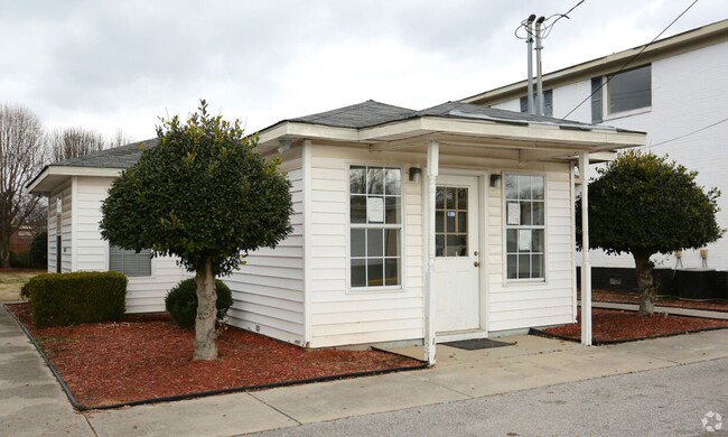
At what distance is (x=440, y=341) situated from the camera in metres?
8.51

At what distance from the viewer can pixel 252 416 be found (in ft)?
17.3

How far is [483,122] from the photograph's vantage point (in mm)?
7301

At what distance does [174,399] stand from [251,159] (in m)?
2.52

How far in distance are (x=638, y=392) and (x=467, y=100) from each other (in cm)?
1663

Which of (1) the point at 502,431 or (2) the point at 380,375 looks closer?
(1) the point at 502,431

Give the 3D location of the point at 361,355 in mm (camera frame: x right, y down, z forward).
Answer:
(-33, 1627, 7660)

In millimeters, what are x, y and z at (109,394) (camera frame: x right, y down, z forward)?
(-2328, 1612, 5902)

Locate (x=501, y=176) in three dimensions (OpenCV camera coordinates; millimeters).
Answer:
(1928, -590, 9078)

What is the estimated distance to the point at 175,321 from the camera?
9.82 meters

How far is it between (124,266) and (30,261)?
19.0m

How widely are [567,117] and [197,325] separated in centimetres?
1456

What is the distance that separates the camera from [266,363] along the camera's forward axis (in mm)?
7137

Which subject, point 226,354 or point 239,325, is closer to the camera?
point 226,354

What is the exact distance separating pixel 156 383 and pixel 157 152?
7.61ft

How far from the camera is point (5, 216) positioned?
29812 millimetres

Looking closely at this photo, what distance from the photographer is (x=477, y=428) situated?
4.99 metres

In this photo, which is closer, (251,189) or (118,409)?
(118,409)

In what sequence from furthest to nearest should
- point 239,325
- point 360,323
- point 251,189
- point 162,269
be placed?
point 162,269 → point 239,325 → point 360,323 → point 251,189

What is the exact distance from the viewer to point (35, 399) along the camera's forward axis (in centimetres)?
584

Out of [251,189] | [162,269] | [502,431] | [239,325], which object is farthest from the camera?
[162,269]

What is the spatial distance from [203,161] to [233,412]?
2.53 m

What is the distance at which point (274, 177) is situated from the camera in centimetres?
688
